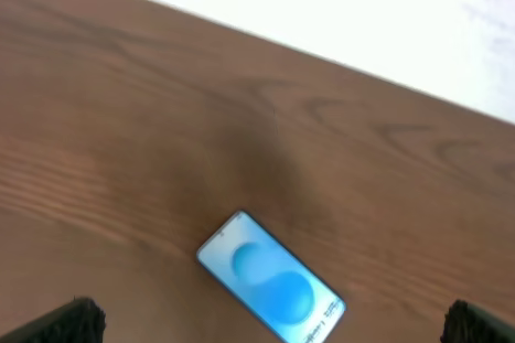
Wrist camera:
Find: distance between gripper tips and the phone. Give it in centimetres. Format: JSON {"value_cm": 28.9}
